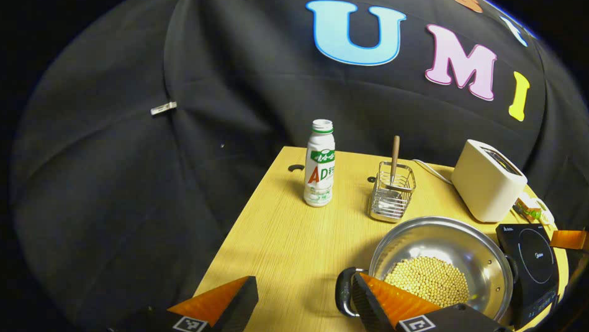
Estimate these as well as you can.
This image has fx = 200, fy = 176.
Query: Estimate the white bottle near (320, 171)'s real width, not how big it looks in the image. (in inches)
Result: 2.2in.
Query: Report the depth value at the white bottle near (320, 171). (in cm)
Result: 37.2cm.
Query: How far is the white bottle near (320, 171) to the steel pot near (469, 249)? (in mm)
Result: 349mm.
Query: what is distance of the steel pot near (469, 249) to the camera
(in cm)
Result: 27.8cm.
